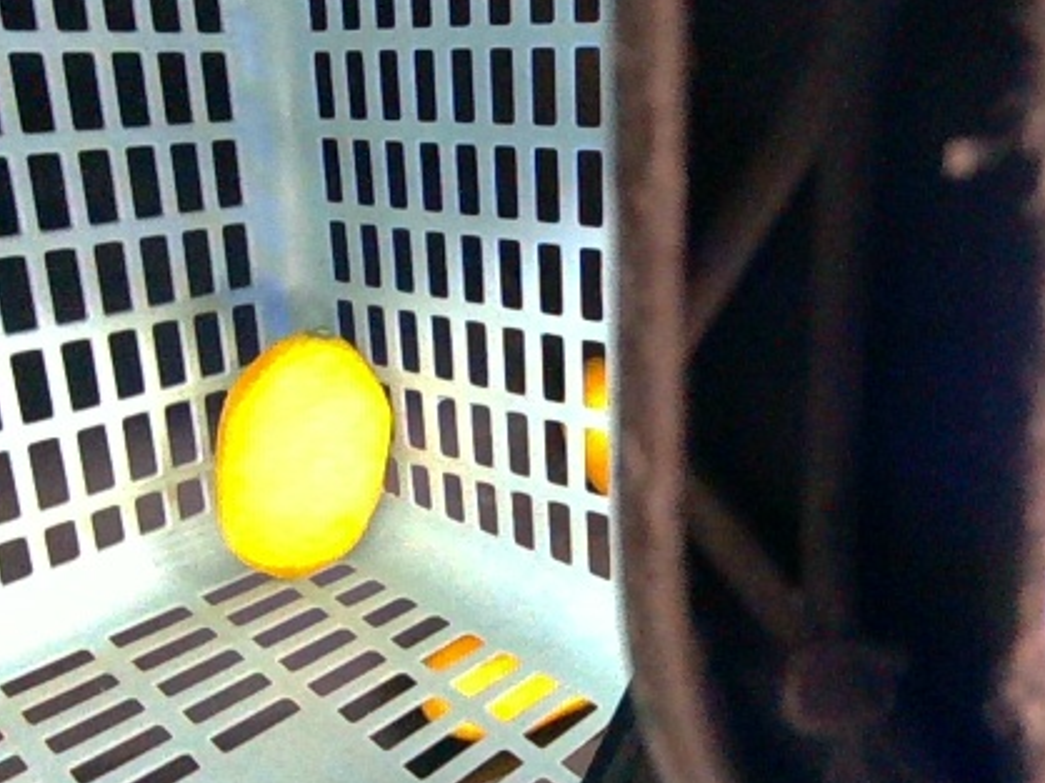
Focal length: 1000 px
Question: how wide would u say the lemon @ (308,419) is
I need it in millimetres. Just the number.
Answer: 51

